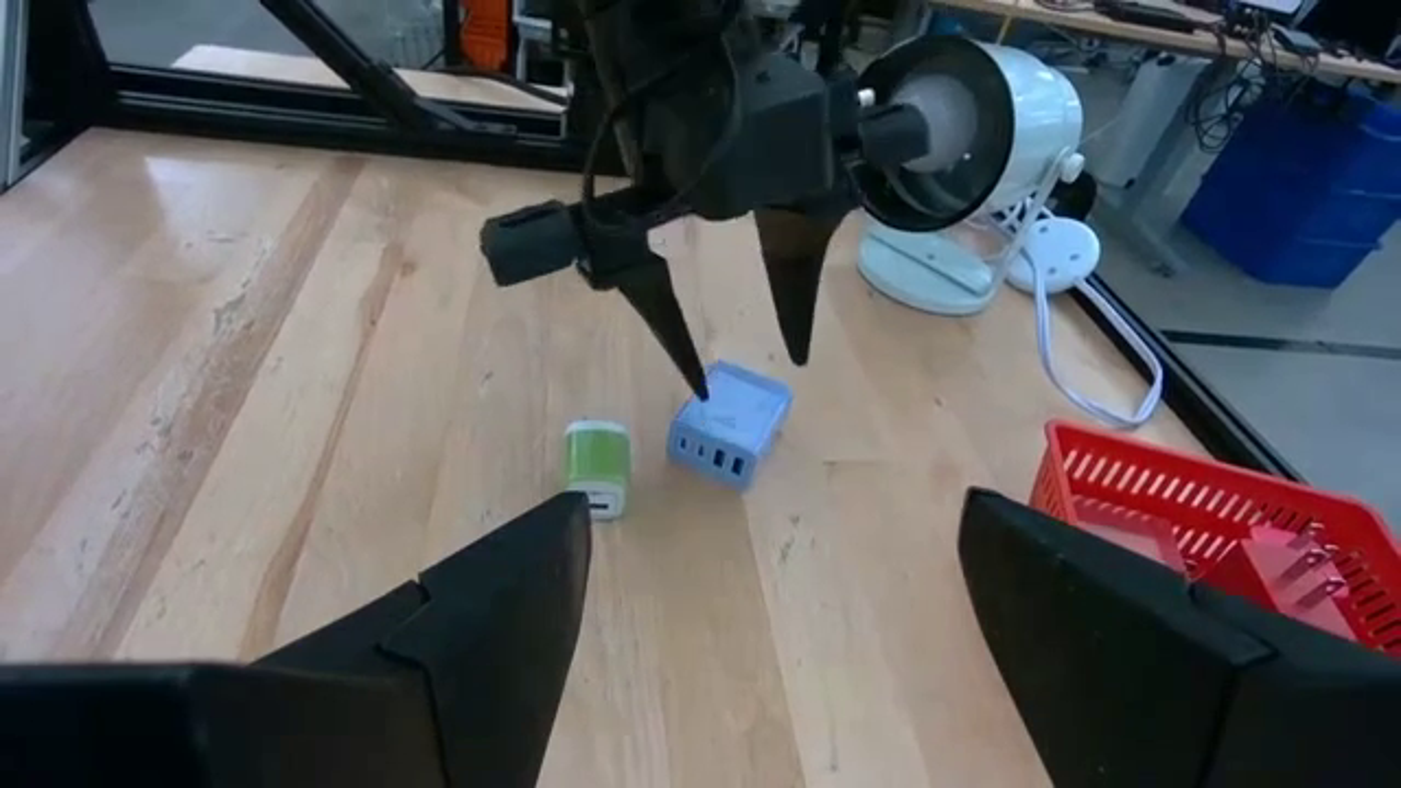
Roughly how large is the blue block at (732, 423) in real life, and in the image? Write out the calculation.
True size ≈ 4.5 cm
Opposite edges: (687, 401), (771, 443)
Apparent size = sqrt((771 - 687)^2 + (443 - 401)^2) = 94 px
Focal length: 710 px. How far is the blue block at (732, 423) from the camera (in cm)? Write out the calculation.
Depth = focal length * true size / apparent size = 710 * 4.5 / 94 = 34.0 cm
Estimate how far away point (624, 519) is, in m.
0.311
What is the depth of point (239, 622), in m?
0.249
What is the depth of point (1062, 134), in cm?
42.1
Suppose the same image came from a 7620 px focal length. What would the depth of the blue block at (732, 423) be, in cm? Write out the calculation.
Depth = focal length * true size / apparent size = 7620 * 4.5 / 94 = 364.8 cm
